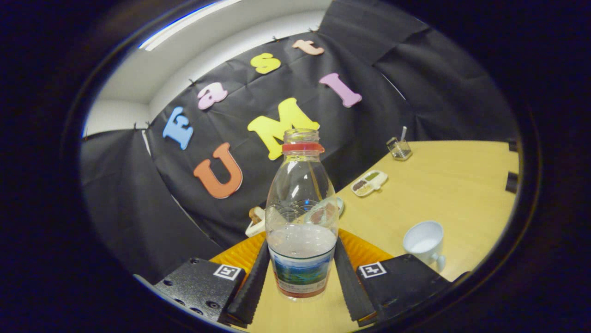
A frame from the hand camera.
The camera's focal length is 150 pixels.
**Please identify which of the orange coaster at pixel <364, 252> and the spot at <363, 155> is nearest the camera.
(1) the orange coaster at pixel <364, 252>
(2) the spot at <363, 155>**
1

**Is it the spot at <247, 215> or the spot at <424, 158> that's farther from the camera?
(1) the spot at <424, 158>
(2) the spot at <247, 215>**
2

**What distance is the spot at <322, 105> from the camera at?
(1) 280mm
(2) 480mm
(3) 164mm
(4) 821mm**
4

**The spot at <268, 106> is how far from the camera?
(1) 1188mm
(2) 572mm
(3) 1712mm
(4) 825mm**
4

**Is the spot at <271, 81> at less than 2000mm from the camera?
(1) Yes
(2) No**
1

